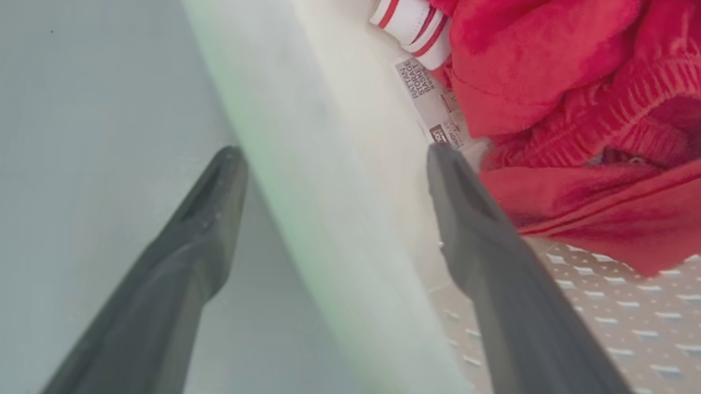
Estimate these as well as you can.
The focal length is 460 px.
<question>How much farther than the point at <624, 298> is the point at <77, 66> from the camera?</question>
<answer>1.7 inches</answer>
<question>Checking: how far is the point at <82, 282> from my camera right now?</question>
<answer>9.2 inches</answer>
<question>Can you tell me which is farther away, the point at <257, 289> or the point at <652, 210>?</question>
<answer>The point at <257, 289></answer>
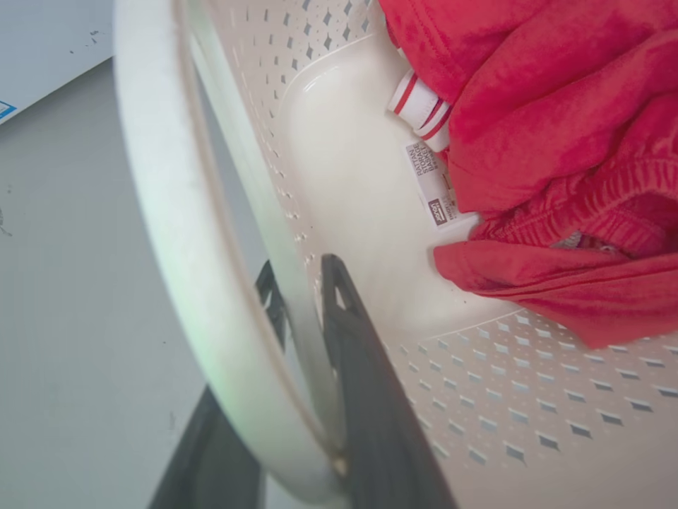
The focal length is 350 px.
<question>How much farther than the point at <513, 250> is the point at <141, 302> from the camera?</question>
<answer>6.6 inches</answer>
<question>Checking: how far is the point at <142, 240> from my camera right now?</question>
<answer>14.6 inches</answer>
<question>Can you tell me which is farther away, the point at <579, 302> or the point at <83, 457>?</question>
<answer>The point at <83, 457></answer>
